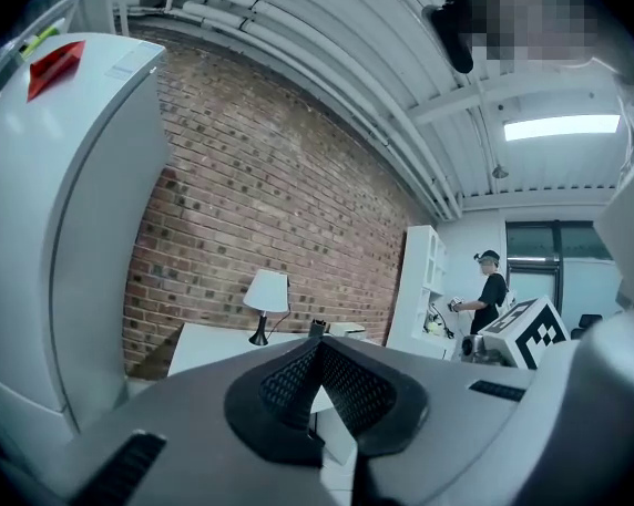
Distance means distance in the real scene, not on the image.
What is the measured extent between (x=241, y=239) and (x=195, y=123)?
705 mm

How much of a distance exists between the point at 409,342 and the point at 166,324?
1.924 m

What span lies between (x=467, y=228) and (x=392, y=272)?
1833 mm

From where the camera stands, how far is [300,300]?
106.0cm

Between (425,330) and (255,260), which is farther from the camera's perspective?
(425,330)

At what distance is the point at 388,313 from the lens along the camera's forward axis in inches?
67.01

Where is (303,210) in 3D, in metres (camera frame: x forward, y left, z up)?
(1.063, 0.089, 0.273)

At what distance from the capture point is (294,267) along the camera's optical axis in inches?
40.65

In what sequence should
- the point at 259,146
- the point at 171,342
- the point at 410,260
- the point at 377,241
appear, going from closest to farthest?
the point at 171,342 < the point at 259,146 < the point at 377,241 < the point at 410,260

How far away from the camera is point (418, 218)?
84.37 inches

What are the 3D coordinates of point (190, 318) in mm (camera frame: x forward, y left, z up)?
(683, 634, -322)

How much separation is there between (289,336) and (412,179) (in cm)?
217.9

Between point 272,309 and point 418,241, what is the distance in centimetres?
165.8

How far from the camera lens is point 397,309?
5.383ft

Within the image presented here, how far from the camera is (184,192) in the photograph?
668mm

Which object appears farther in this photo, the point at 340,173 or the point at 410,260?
the point at 410,260

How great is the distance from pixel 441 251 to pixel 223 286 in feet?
8.019

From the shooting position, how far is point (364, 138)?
143.8cm

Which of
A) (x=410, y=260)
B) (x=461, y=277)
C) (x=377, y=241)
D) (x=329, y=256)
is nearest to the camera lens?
(x=329, y=256)

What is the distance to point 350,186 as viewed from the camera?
1.317 meters

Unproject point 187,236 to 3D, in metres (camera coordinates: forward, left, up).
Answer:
(0.688, 0.619, 0.085)

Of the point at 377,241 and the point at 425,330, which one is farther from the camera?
the point at 425,330

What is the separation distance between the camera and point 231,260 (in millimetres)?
815
